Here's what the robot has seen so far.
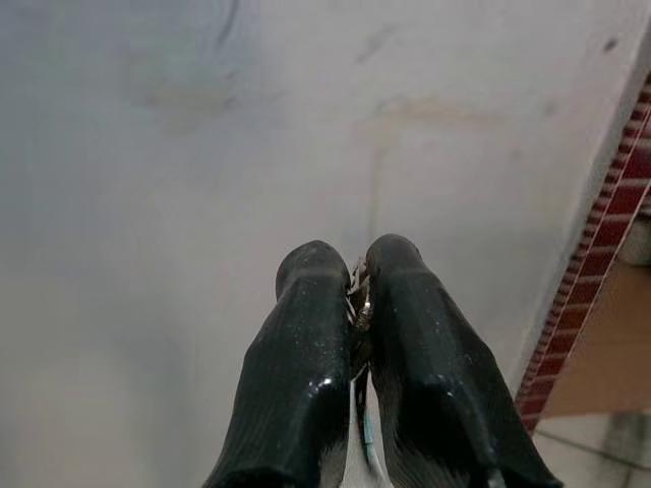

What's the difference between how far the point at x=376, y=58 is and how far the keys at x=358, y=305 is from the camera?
~31.3 centimeters
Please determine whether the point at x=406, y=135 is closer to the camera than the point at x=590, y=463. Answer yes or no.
Yes
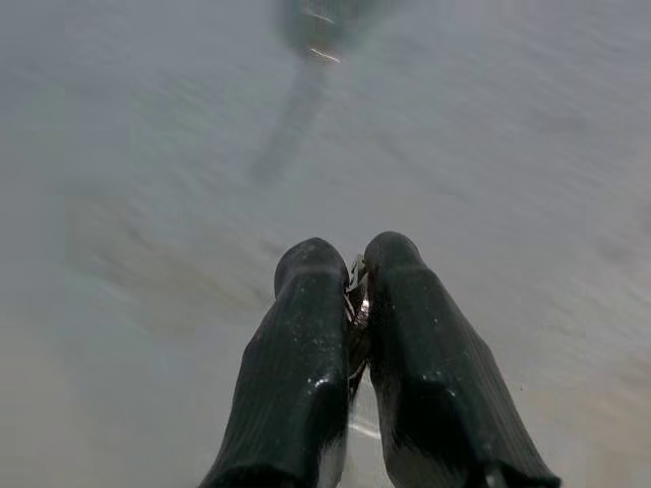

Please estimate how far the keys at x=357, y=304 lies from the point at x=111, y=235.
~15.9 centimeters
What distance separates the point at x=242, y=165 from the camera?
~16.8 centimeters
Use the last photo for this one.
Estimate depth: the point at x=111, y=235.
~19.8 centimeters
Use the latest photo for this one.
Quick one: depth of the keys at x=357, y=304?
~8.3 centimeters
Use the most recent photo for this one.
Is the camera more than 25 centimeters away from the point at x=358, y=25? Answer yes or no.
No
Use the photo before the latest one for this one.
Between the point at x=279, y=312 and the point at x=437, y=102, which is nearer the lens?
The point at x=279, y=312
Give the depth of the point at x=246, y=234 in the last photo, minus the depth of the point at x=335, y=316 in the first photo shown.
11.3 centimeters
